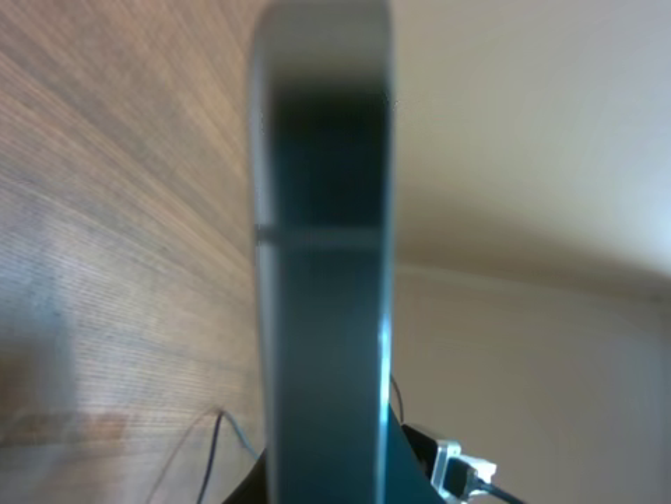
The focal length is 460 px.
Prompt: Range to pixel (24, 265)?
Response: It's about 204 millimetres away.

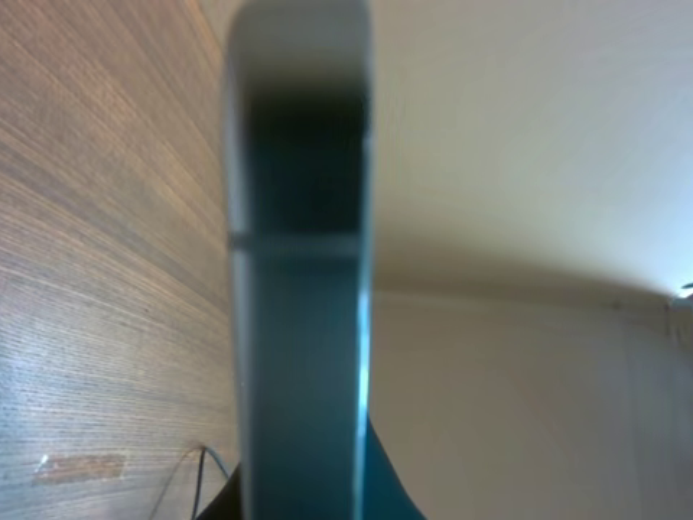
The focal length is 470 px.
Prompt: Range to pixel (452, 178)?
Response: It's about 641 millimetres away.

